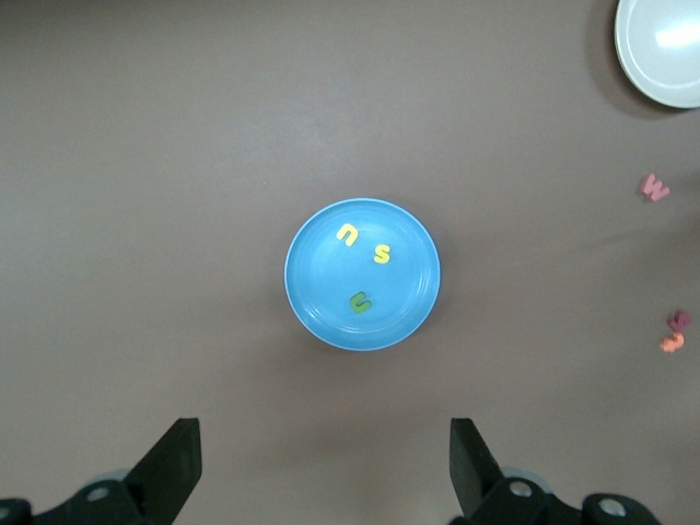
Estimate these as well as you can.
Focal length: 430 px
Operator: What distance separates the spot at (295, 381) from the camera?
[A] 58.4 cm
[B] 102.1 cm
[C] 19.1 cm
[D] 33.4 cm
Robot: [A] 58.4 cm
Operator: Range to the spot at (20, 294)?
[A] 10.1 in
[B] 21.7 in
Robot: [B] 21.7 in
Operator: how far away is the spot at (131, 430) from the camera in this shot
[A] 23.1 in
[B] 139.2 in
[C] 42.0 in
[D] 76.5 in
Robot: [A] 23.1 in
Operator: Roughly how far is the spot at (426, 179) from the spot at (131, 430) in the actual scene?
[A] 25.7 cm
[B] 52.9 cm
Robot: [B] 52.9 cm
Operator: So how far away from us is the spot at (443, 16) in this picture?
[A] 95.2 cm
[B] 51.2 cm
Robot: [B] 51.2 cm
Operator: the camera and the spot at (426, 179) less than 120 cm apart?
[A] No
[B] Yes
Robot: [B] Yes
